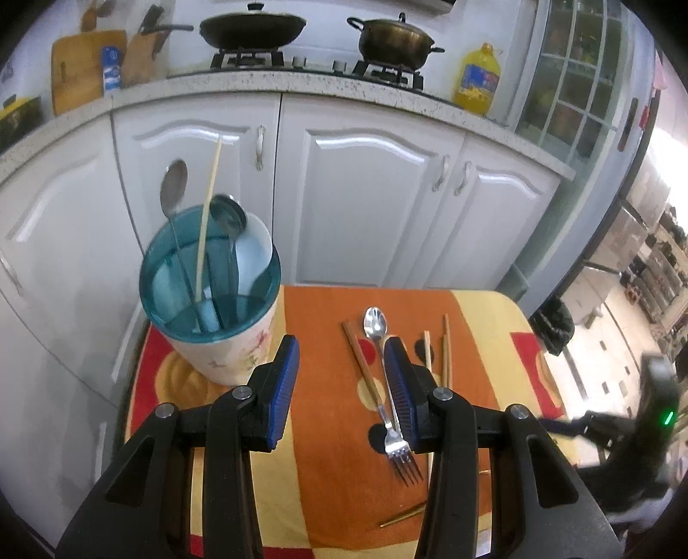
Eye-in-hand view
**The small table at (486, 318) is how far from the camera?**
0.380m

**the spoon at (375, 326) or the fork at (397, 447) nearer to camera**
the fork

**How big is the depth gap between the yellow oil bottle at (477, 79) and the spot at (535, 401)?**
0.436m

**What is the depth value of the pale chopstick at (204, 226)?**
0.216m

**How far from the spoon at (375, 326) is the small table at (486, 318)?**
0.200m

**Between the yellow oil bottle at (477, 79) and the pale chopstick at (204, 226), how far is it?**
1.122m

